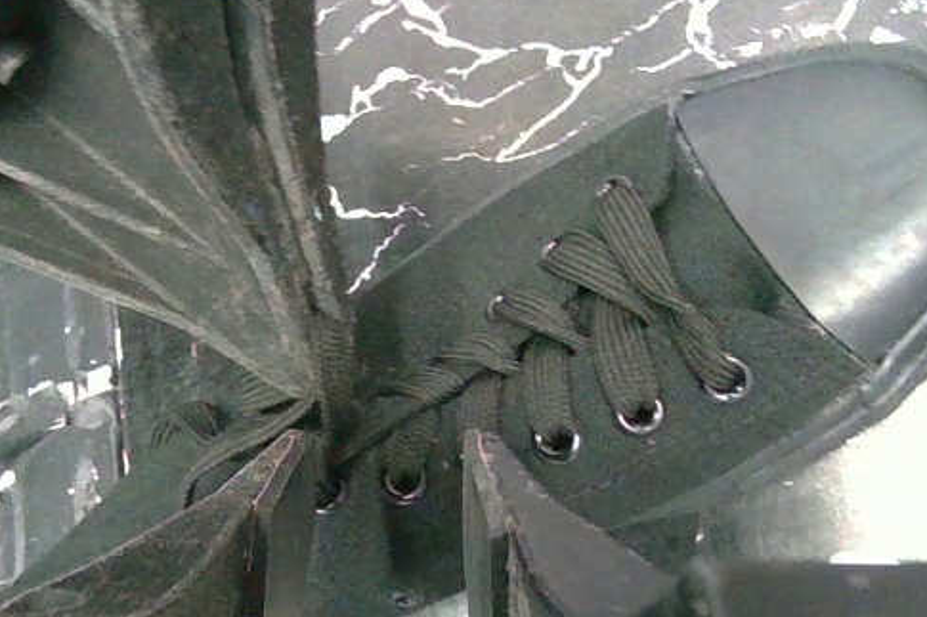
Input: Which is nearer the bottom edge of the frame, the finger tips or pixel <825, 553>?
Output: Pixel <825, 553> is closer to the bottom edge than the finger tips.
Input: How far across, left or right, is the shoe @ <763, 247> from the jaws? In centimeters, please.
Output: Should be 7.2 cm to the right.
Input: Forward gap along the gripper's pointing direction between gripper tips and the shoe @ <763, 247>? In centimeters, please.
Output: 3.2 cm from the fingertips.
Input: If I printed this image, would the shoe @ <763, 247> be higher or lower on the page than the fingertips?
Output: The shoe @ <763, 247> is higher in the image.
